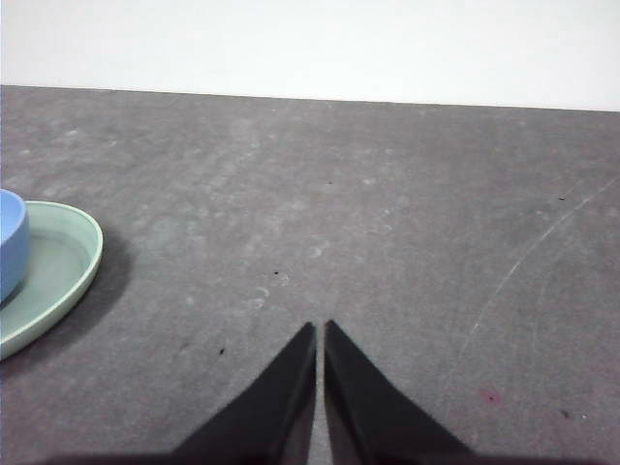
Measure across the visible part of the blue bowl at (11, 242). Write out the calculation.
Physical size ≈ 6.9 cm
Opposite edges: (15, 193), (15, 289)
Size in the image = 289 - 193 = 96 px
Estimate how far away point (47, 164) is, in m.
0.510
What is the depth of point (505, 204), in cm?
41.6
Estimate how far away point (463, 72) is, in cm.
63.9
